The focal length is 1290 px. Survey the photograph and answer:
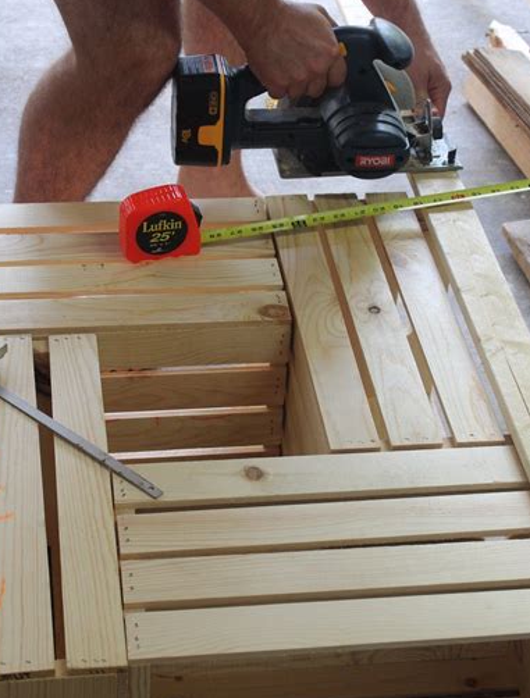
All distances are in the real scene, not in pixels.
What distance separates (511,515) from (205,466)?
1.51ft

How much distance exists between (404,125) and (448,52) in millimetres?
1928

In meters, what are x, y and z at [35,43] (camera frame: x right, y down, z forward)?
(-0.77, -1.02, 4.33)

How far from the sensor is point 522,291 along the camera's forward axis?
3.31 metres

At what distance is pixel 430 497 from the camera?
1.92 meters

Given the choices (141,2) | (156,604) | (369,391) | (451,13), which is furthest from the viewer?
(451,13)

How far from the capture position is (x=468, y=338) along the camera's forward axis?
3.01m

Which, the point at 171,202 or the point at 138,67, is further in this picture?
the point at 138,67

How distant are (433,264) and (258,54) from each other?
0.51m

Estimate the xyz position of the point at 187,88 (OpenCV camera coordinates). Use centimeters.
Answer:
(-15, -50, 247)

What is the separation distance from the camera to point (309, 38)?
2.40 m

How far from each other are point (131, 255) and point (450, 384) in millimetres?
641

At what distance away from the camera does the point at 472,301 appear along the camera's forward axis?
233cm

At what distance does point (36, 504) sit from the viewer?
6.08 feet

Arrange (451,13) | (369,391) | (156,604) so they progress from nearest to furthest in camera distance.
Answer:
1. (156,604)
2. (369,391)
3. (451,13)

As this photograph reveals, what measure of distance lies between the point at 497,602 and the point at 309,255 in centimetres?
89

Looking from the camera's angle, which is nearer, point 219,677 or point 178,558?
point 178,558

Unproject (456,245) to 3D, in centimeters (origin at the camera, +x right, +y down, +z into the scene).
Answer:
(37, -20, 246)

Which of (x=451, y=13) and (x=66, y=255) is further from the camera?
(x=451, y=13)

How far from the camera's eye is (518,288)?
332 centimetres

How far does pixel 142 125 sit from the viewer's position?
3.93 metres

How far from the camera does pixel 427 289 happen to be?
235 centimetres

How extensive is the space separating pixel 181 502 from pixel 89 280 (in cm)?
59
